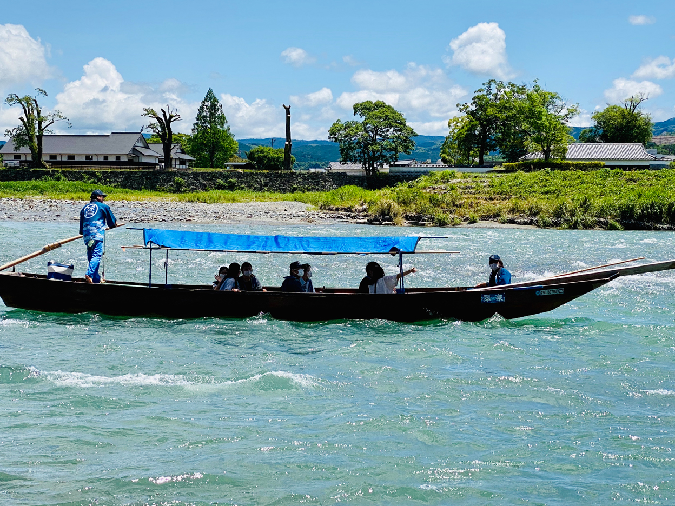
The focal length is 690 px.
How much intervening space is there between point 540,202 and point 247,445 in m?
35.7

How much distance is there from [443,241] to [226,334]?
20425mm

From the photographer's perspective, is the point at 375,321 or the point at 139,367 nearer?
the point at 139,367

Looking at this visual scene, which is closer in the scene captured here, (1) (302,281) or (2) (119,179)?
(1) (302,281)

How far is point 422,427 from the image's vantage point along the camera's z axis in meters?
8.42

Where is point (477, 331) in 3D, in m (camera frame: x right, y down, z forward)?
(2.70, 1.52, 13.36)

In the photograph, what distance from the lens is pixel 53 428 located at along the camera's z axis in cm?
804

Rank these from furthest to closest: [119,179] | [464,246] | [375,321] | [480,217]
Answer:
[119,179], [480,217], [464,246], [375,321]

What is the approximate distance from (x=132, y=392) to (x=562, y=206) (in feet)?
111

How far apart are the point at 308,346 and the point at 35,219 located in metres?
32.2

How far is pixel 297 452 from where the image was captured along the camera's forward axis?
766 centimetres

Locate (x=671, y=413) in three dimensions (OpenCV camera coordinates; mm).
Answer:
(4334, 2082, 9072)

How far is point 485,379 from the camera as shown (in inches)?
408

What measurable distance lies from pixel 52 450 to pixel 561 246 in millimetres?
25149

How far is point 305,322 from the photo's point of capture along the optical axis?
13.8 meters

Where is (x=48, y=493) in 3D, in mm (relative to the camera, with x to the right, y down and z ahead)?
(-2785, 2320, 6571)

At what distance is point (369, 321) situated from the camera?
13813 millimetres

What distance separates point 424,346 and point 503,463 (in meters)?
4.72

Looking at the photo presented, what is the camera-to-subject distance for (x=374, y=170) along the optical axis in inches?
2622

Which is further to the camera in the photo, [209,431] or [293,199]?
[293,199]

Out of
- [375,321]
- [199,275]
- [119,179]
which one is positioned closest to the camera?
[375,321]

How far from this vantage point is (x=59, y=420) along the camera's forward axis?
8291mm

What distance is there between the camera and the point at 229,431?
8.17 metres
